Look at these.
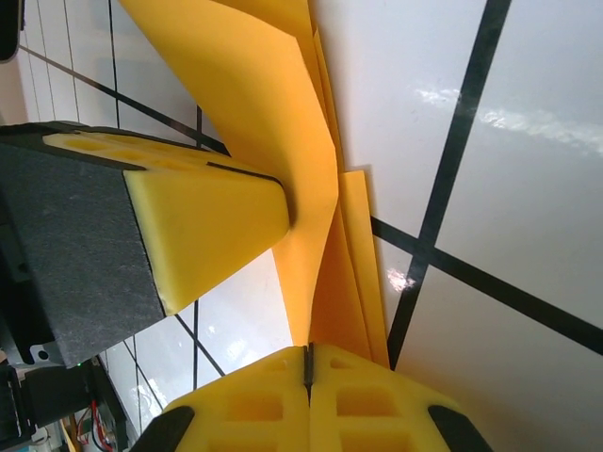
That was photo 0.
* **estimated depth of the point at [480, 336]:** 2.8 inches
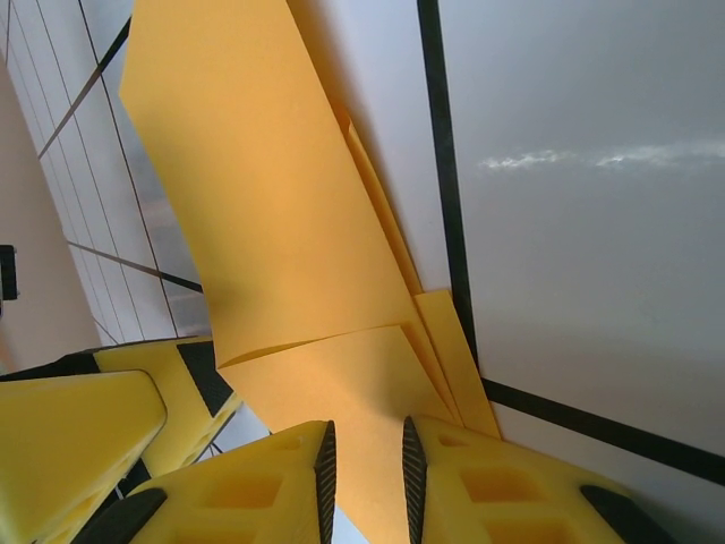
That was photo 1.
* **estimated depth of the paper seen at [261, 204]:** 4.3 inches
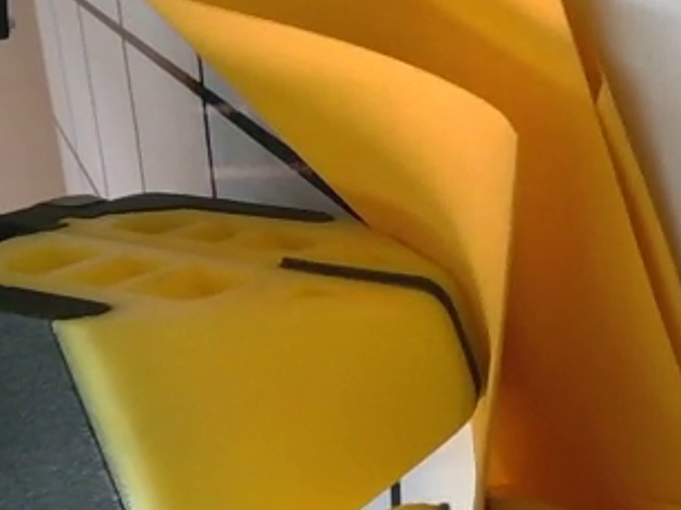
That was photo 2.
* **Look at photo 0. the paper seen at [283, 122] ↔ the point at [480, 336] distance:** 2.6 inches
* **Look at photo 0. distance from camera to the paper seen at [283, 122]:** 3.8 inches
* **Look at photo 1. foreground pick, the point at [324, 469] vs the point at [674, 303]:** the point at [674, 303]
